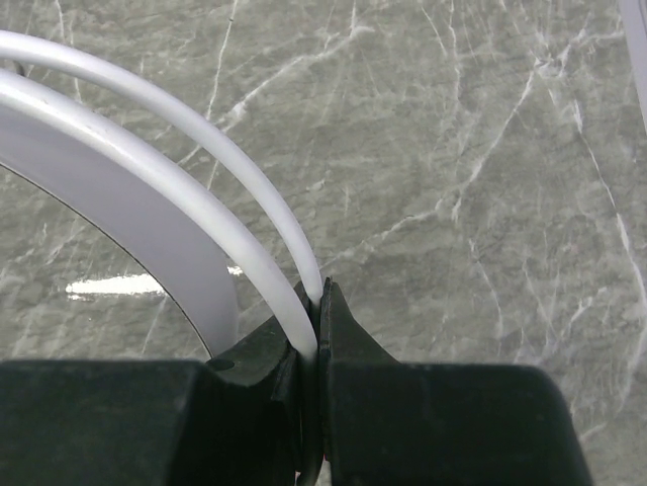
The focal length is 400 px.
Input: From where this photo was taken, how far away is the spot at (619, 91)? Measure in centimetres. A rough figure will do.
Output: Approximately 36 centimetres
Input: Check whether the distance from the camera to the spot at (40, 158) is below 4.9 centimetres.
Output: No
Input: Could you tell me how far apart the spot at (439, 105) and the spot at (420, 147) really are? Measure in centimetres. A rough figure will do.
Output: Approximately 4 centimetres
